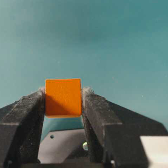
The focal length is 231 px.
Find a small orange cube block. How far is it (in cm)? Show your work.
Pixel: (63, 97)
Edges: (45, 98), (81, 97)
Span in the image = sqrt((81 - 45)^2 + (98 - 97)^2) = 36 px
Actual span ≈ 2.2 cm
Distance from the camera = focal length * actual span / span in the image = 231 * 2.2 / 36 = 14.1 cm
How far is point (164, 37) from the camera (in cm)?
31.9
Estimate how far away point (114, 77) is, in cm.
32.4
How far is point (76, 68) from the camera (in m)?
0.328
